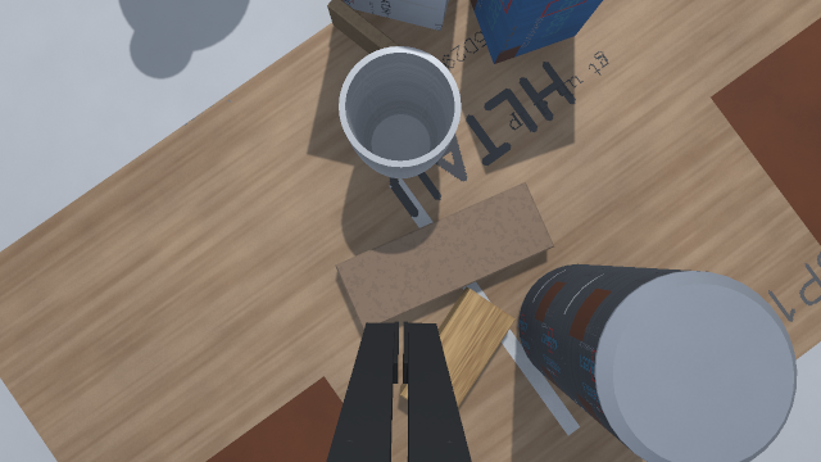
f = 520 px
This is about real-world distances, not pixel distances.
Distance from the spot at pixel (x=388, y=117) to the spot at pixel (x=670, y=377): 189 millimeters
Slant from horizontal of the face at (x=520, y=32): 90°
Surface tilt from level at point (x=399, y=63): 89°
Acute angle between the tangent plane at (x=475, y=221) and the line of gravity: 90°
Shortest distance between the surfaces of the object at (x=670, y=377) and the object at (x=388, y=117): 80 millimeters
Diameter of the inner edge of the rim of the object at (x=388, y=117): 45 millimeters
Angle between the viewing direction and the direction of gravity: 3°
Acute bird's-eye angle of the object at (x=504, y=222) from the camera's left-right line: 24°
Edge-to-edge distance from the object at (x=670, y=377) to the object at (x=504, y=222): 12 millimeters
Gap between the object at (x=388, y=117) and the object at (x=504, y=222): 26 millimeters
